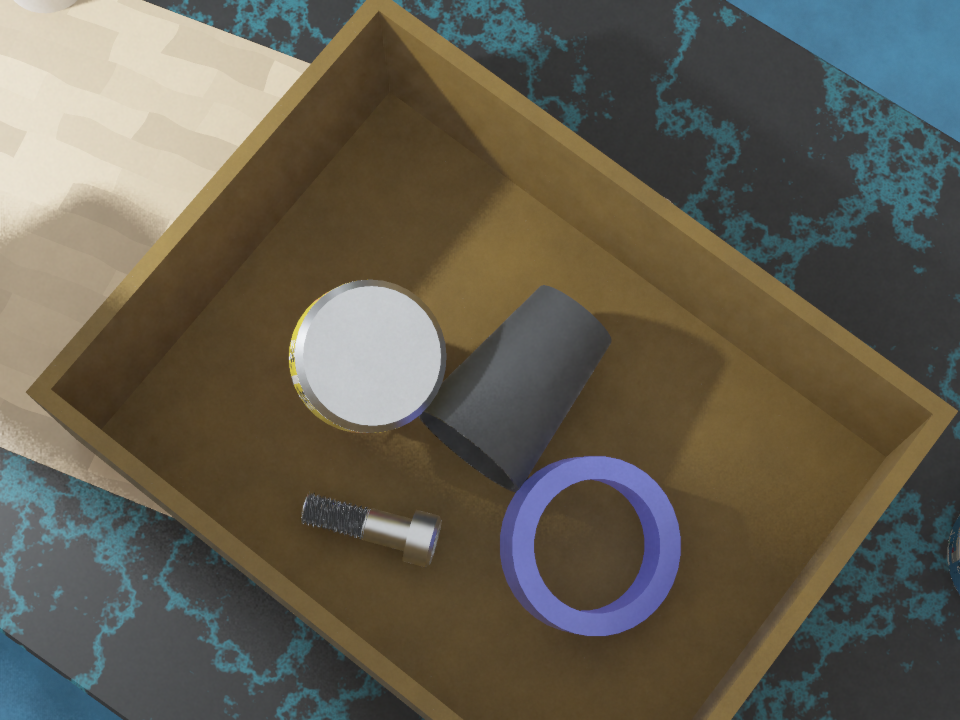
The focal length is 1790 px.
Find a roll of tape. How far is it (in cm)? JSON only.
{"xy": [655, 546], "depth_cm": 103.1}
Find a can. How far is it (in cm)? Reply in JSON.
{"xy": [367, 357], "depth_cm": 98.8}
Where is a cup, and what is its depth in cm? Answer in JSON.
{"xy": [518, 387], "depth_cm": 101.0}
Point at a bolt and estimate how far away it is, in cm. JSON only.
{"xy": [376, 526], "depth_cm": 103.7}
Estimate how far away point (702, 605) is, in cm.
105.0
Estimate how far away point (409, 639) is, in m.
1.046
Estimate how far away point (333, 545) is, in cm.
106.0
